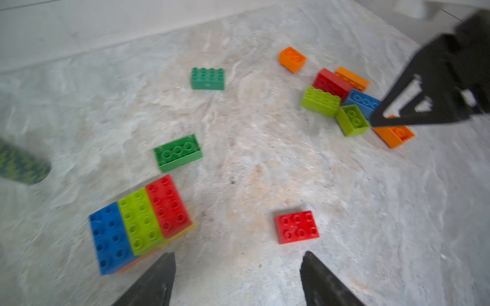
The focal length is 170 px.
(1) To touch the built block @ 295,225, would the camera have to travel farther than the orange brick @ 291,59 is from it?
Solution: No
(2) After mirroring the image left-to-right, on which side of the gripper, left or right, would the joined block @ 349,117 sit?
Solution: Left
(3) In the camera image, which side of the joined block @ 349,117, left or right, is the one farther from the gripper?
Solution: Right
